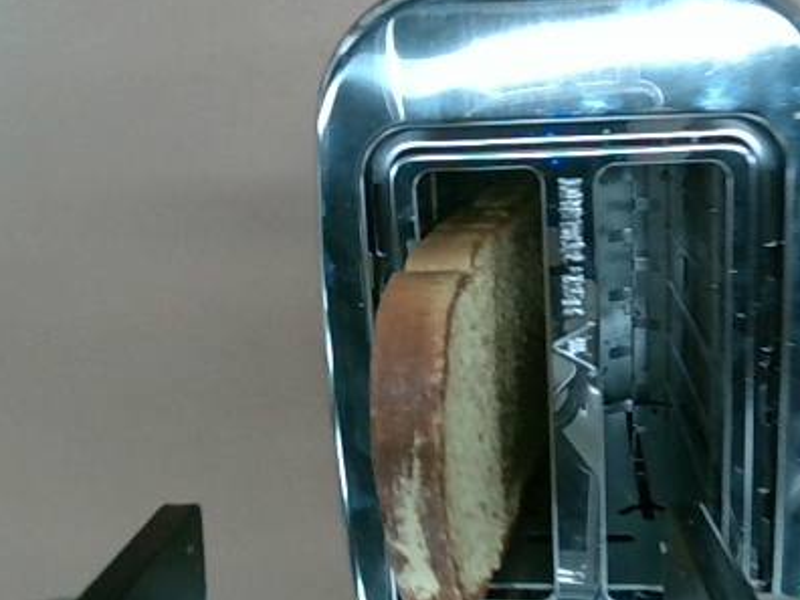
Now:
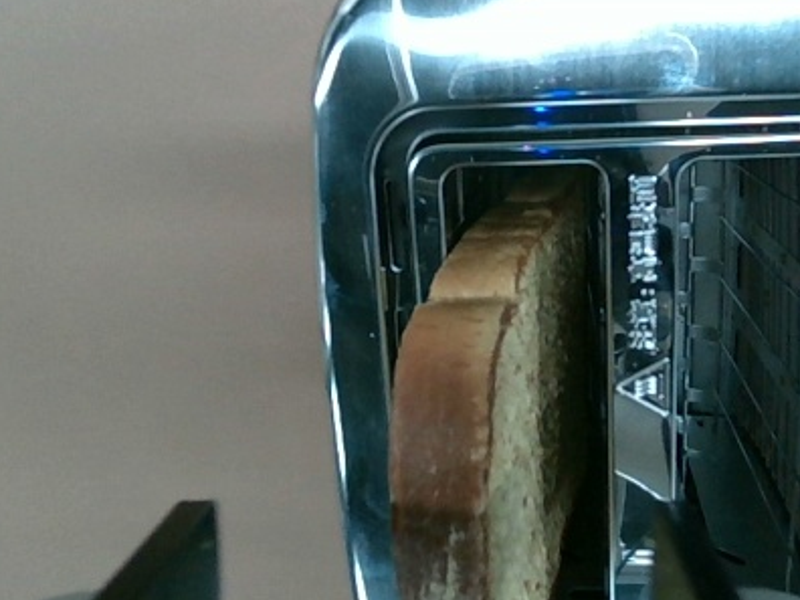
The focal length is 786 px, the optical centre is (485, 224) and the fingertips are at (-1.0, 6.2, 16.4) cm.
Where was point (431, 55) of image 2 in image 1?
[407, 85]
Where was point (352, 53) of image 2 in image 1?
[347, 84]
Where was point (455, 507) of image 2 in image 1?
[418, 419]
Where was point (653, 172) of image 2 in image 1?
[579, 175]
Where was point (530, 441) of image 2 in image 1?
[486, 391]
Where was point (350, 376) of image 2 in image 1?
[343, 339]
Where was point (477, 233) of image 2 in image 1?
[445, 226]
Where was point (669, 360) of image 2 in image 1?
[596, 324]
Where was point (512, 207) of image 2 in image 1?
[476, 209]
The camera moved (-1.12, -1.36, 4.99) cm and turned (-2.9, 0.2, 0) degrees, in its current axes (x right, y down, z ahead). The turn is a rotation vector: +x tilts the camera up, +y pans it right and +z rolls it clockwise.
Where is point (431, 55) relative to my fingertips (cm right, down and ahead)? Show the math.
Same point in image 1: (407, 85)
Lens distortion: small
Without the rotation = (407, 85) rotated by (2.9, -0.2, 0) degrees = (403, 44)
Shift in x = 403 − 431 = -28 px
Pixels from centre = 403 − 485 = -82 px
Depth = (focal length × move right − pixels from centre × move ahead) / shift = (786 × (-1.12) − (-82) × 4.99) / (-28) = (-880.32 − (-409.18)) / (-28) = -471.14 / (-28) = 16.8 cm
Right of the camera = (x − centre x) × depth / focal length = (431 − 485) × 16.8 / 786 = -1.2 cm
Down from the camera = (y − centre y) × depth / focal length = (55 − 224) × 16.8 / 786 = -3.6 cm
Offset = (right, down, depth) − fingertips = (-1.2, -3.6, 16.8) − (-1.0, 6.2, 16.4) = (-0.2, -9.8, 0.4) cm
Between the fingers? no
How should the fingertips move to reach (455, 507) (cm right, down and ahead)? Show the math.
Same point in image 1: (418, 419)
Lens distortion: small
Without the rotation = (418, 419) rotated by (2.9, -0.2, 0) degrees = (416, 377)
Shift in y = 377 − 507 = -130 px
Pixels from centre = 377 − 224 = 153 px
Depth = (focal length × move down − pixels from centre × move ahead) / shift = (786 × (-1.36) − 153 × 4.99) / (-130) = (-1068.96 − 763.47) / (-130) = -1832.43 / (-130) = 14.1 cm
Right of the camera = (x − centre x) × depth / focal length = (455 − 485) × 14.1 / 786 = -0.5 cm
Down from the camera = (y − centre y) × depth / focal length = (507 − 224) × 14.1 / 786 = 5.1 cm
Offset = (right, down, depth) − fingertips = (-0.5, 5.1, 14.1) − (-1.0, 6.2, 16.4) = (0.5, -1.1, -2.3) cm
Between the fingers? maybe
